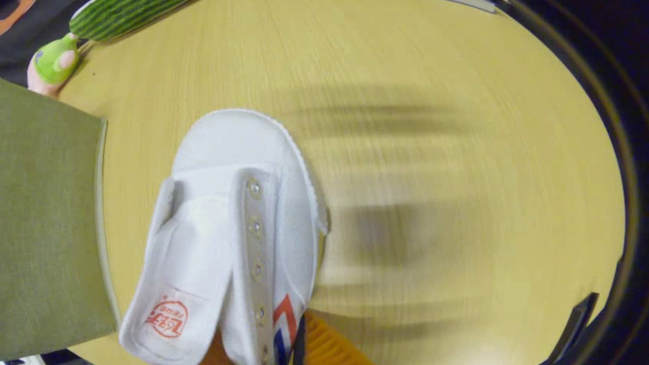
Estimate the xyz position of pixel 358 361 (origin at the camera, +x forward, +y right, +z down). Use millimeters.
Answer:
(81, 21, 87)

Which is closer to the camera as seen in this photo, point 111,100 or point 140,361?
point 140,361

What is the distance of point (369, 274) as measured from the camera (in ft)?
0.48

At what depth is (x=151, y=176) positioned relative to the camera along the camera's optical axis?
17.9 centimetres

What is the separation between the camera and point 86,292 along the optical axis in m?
0.12

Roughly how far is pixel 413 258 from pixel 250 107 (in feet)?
0.57

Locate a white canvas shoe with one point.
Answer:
(234, 245)

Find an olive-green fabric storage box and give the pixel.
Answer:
(26,222)

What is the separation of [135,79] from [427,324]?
0.41m

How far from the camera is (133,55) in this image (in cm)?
23.4

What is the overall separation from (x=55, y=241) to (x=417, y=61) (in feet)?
1.19

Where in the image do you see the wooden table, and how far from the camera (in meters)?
[458, 129], 0.168 meters

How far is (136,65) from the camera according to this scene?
8.83 inches

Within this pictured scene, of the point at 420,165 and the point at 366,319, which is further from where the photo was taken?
the point at 420,165

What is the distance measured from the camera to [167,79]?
207mm

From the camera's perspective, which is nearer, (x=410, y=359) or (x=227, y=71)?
(x=410, y=359)

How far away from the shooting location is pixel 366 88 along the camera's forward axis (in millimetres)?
181

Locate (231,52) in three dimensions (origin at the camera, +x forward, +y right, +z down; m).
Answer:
(0.205, -0.081, -0.155)

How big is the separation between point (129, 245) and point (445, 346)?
0.935 feet

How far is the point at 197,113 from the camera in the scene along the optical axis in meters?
0.19
